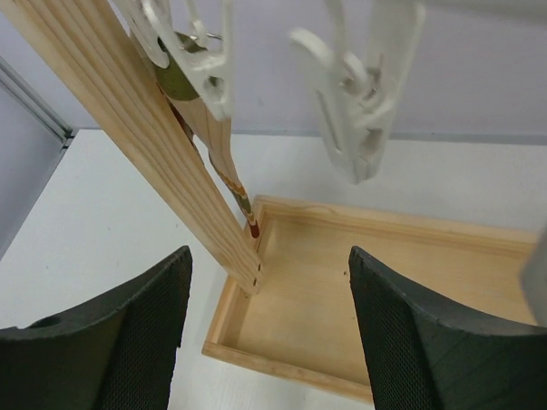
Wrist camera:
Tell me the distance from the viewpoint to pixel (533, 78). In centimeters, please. about 49.3 cm
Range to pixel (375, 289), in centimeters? about 11.0 cm
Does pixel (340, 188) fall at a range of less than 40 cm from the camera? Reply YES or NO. NO
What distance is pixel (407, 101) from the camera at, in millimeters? about 569 mm
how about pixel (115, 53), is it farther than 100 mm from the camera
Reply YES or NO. YES
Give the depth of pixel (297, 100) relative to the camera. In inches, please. about 24.2 in
